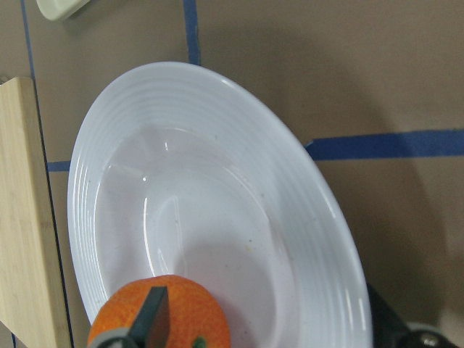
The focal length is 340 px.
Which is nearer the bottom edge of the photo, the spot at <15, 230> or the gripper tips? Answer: the gripper tips
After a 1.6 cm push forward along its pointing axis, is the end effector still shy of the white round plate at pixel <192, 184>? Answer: yes
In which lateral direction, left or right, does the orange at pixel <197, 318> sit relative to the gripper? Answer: left
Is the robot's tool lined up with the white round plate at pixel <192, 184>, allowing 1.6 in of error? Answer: no
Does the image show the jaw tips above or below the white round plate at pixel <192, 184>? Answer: below
